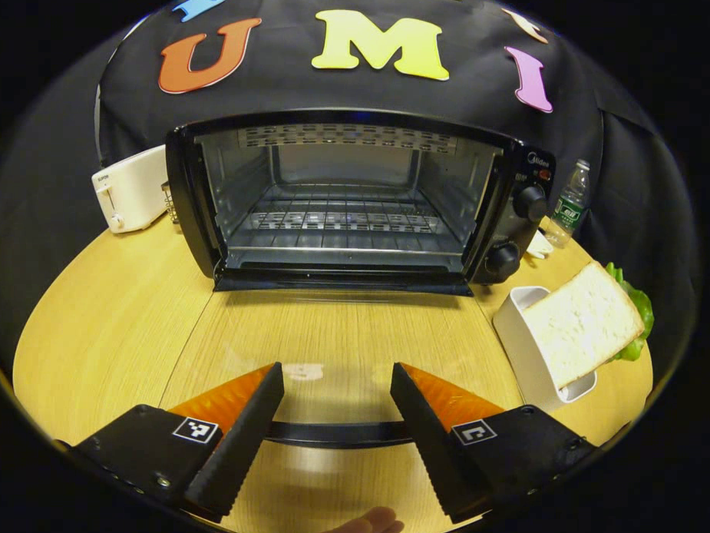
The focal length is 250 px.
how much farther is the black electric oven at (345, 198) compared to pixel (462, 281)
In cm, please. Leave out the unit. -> 11.0
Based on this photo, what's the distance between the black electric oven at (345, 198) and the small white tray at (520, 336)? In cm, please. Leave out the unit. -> 29.7
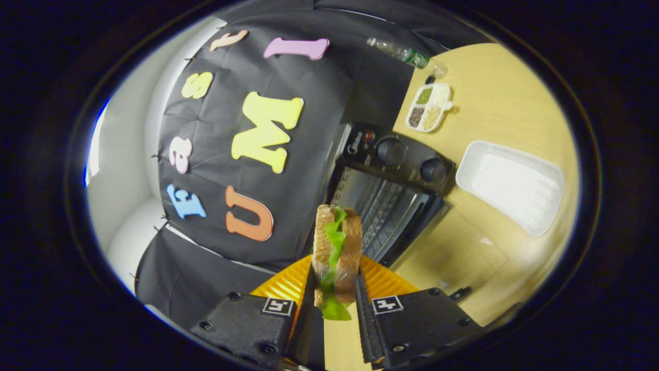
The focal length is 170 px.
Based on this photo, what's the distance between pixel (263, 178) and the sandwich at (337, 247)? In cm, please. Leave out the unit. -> 70.5
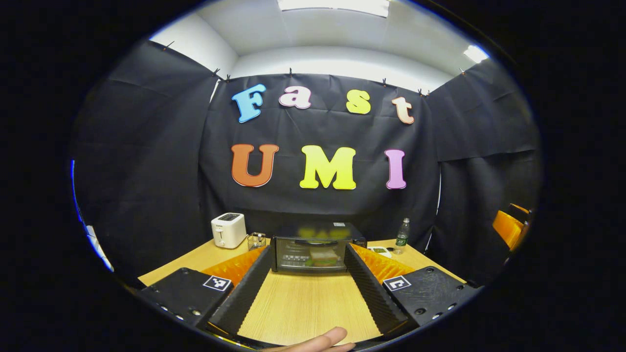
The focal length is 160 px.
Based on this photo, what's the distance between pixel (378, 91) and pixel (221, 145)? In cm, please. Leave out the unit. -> 122.9
